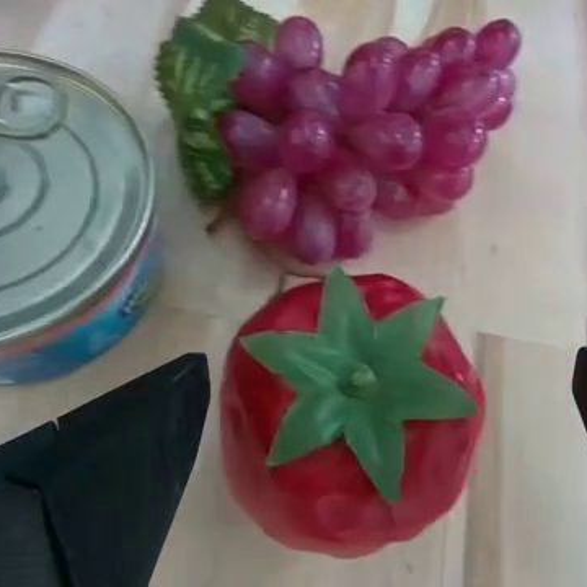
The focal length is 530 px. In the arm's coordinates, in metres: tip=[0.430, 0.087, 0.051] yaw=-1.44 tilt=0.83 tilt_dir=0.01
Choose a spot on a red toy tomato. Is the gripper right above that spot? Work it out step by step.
Red toy tomato: pixel (349, 406)
Going straight down, the gripper lands at: (405, 379)
Error right in the picture ≈ -0.012 m
Error up in the picture ≈ -0.006 m
Picture right, in the arm's axes = (cos(yaw), sin(yaw)) = (cos(-1.44), sin(-1.44)) = (0.130, -0.991)
Picture up, in the arm's axes = (-sin(yaw), cos(yaw)) = (0.991, 0.130)
Move = error right × picture right + error up × picture up = -0.012 × (0.130, -0.991) + (-0.006) × (0.991, 0.130) = (-0.008, 0.011) m
Goal = tip + move = (0.430, 0.087) + (-0.008, 0.011) = (0.422, 0.098) m
Length of the move = √((-0.008)² + 0.011²) = 0.014 m
Lined up (within 0.02 m)? 0.014 < 0.02, so yes
